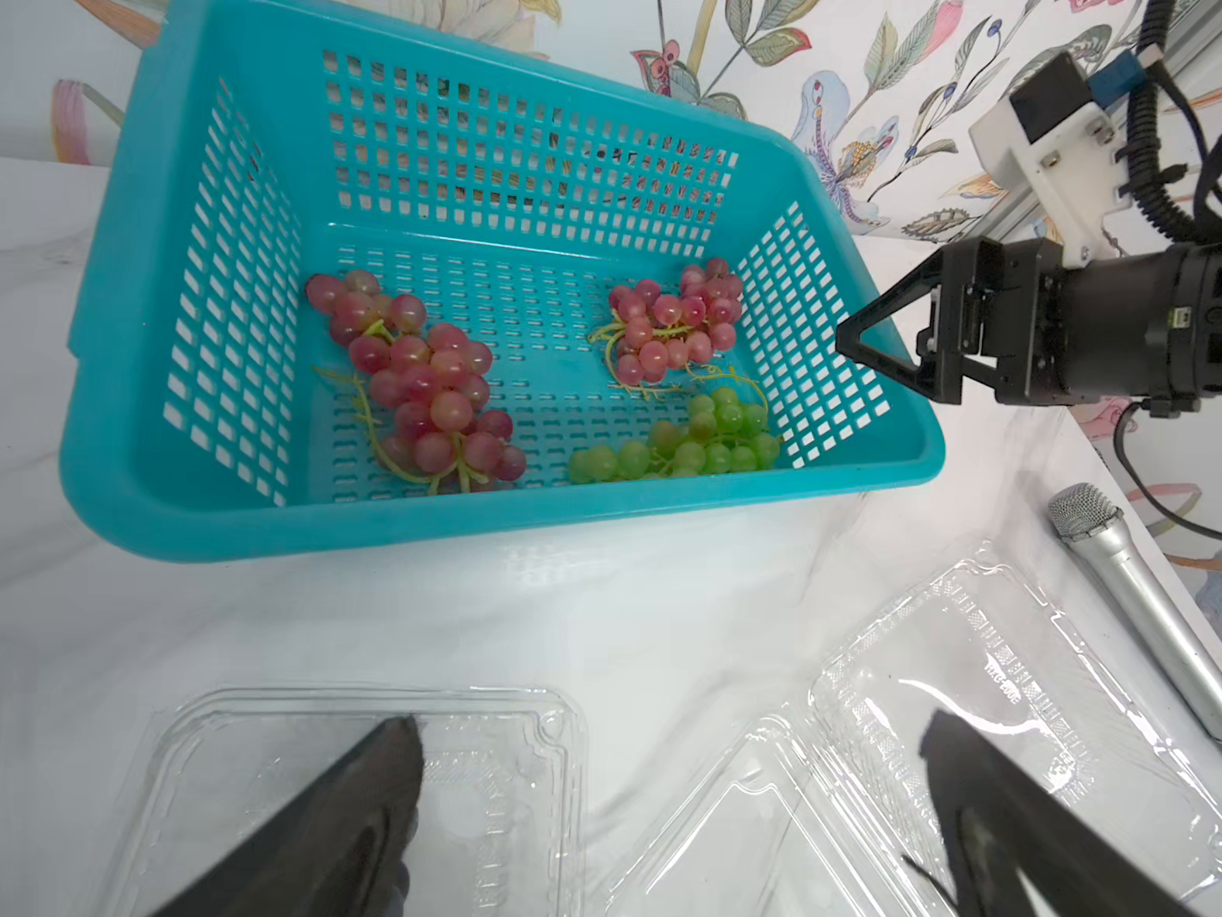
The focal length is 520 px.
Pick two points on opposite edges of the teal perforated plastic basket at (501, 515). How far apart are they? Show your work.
Real span ≈ 35.2 cm
Edge pixels: (83, 281), (872, 281)
Span in the image = 872 - 83 = 789 px
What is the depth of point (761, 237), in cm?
39.5
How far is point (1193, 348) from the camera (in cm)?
17.8
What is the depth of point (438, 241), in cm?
33.9
